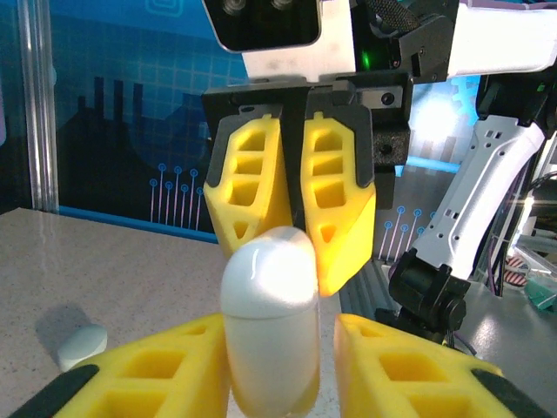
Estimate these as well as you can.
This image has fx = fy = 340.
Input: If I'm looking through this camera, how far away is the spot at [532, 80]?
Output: 14.6 inches.
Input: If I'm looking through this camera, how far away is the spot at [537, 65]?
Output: 13.3 inches.
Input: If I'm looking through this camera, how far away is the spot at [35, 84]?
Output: 27.5 inches.
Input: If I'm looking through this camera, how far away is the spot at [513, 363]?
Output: 19.8 inches.
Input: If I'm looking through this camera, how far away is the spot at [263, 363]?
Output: 2.7 inches.
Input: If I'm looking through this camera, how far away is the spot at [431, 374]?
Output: 2.6 inches.
